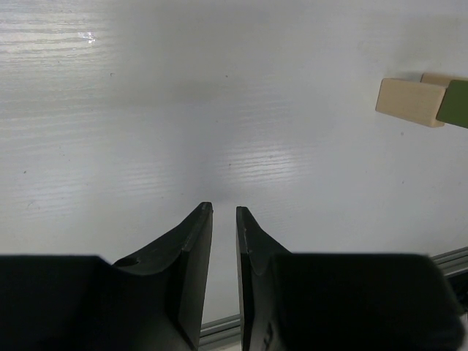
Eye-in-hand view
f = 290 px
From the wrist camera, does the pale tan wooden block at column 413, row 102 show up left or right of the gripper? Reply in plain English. Right, no doubt.
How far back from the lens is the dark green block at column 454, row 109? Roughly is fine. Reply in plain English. Roughly 202 mm.
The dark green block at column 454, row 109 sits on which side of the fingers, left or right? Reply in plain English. For the dark green block at column 454, row 109, it's right.
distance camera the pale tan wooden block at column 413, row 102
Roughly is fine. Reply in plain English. Approximately 230 mm.
